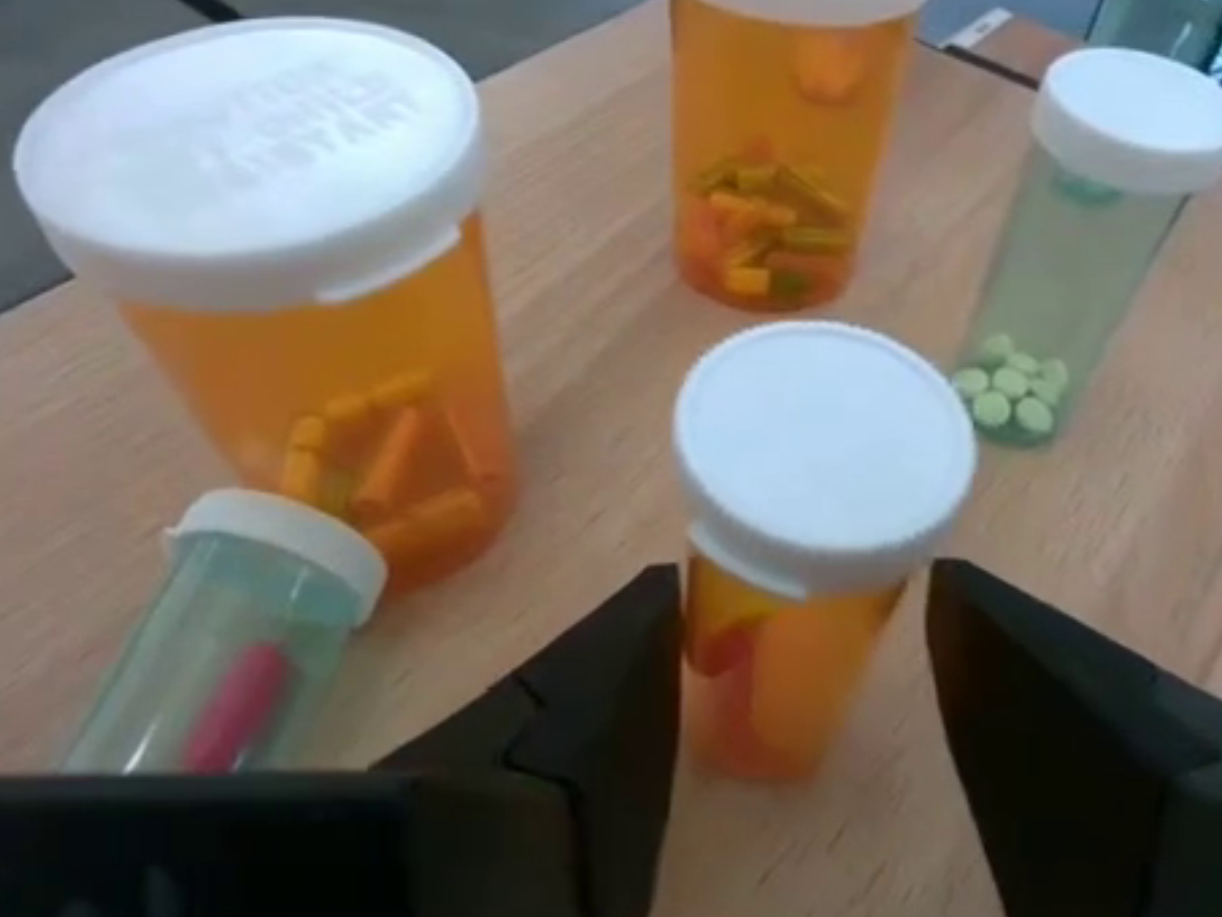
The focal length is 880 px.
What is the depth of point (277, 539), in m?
0.108
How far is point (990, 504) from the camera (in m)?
0.148
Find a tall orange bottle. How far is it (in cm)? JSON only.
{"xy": [796, 117], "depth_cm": 14.1}
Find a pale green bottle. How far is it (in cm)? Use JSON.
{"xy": [1080, 236], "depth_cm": 12.4}
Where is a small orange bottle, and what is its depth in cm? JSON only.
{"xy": [809, 582], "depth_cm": 7.2}
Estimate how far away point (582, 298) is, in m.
0.173
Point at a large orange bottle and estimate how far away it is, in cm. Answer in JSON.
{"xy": [285, 279], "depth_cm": 8.2}
